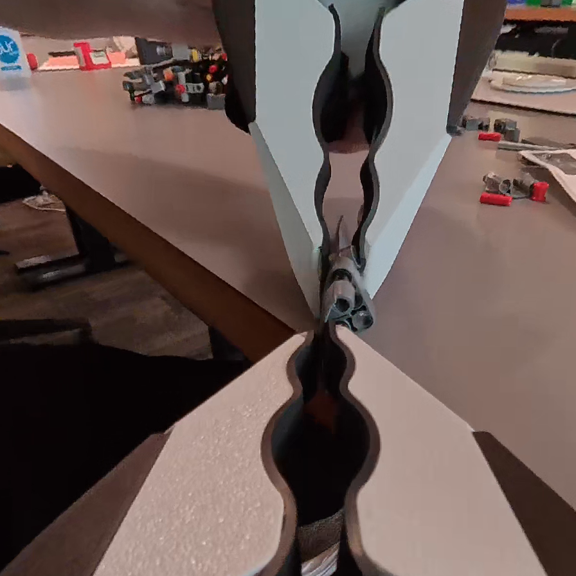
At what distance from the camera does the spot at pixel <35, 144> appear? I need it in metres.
~0.441 m.
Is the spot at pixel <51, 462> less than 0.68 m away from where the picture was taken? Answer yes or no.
Yes.
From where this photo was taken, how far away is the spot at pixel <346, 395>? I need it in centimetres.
~10.1 cm.
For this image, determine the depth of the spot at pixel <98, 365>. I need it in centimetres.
~40.0 cm.
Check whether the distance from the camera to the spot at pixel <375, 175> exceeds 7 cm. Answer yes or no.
Yes.
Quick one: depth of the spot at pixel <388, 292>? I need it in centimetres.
~19.6 cm.
